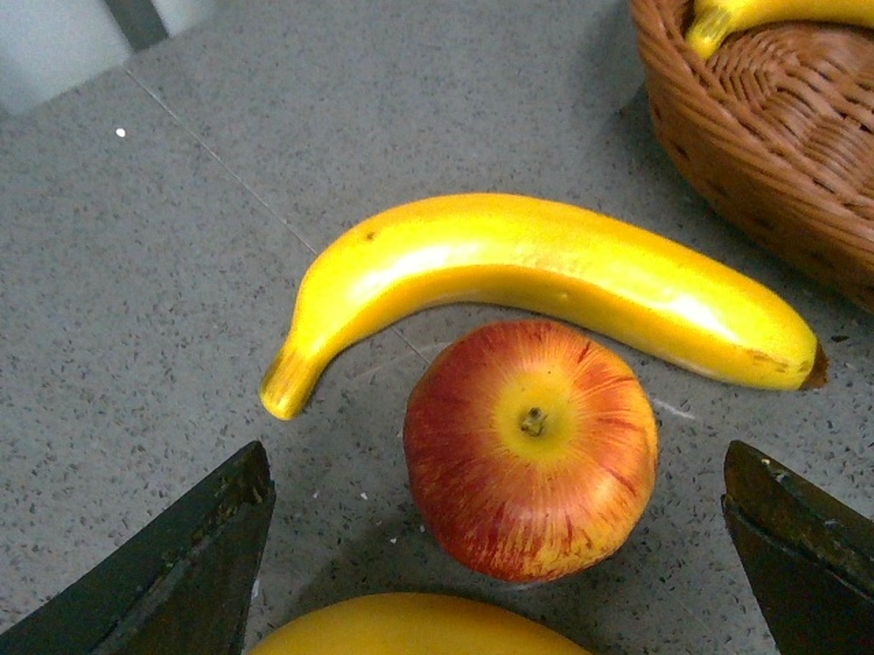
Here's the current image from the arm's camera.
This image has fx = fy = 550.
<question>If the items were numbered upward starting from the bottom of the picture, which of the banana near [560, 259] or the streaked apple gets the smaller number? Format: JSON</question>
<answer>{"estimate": "the streaked apple"}</answer>
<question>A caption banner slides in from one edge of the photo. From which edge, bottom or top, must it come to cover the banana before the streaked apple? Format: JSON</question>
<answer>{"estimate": "top"}</answer>
